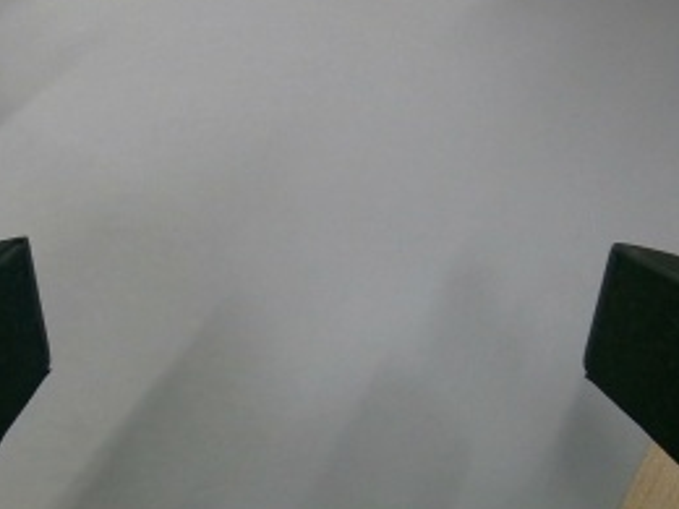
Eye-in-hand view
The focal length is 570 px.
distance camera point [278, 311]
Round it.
Approximately 13 centimeters.
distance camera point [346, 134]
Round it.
Approximately 16 centimeters.
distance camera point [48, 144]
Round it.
Approximately 15 centimeters.
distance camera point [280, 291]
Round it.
Approximately 14 centimeters.
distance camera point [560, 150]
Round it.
Approximately 16 centimeters.
